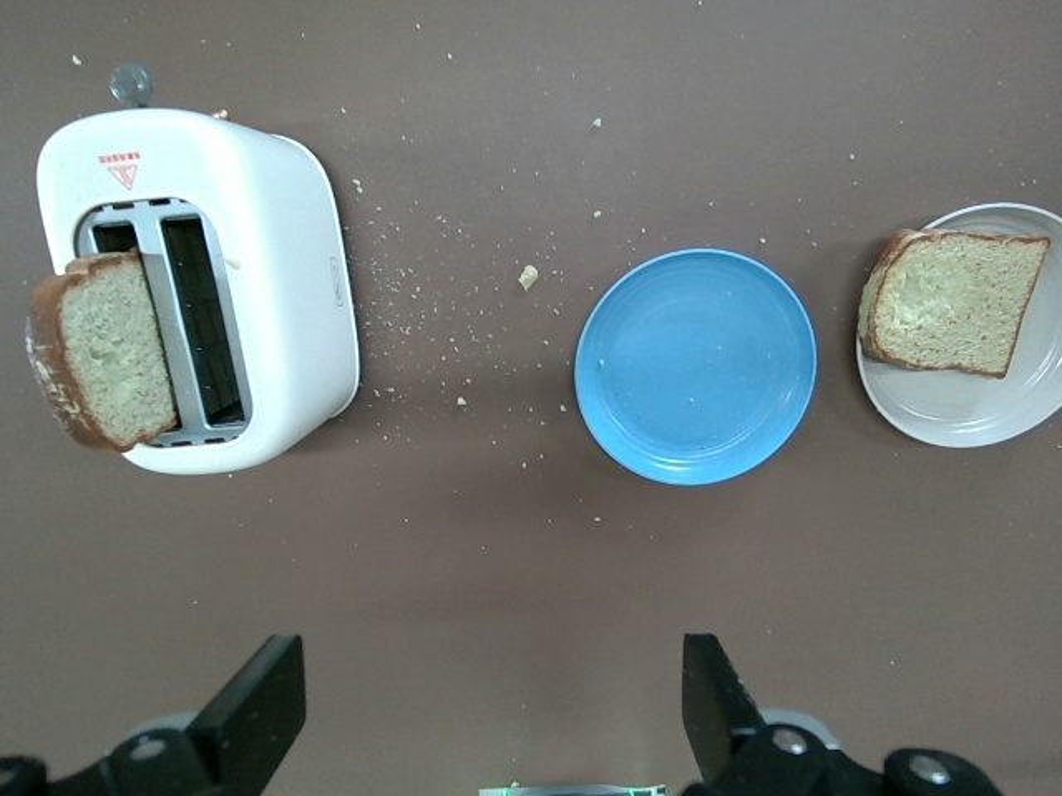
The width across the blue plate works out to 197 millimeters.
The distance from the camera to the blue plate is 542 millimeters.
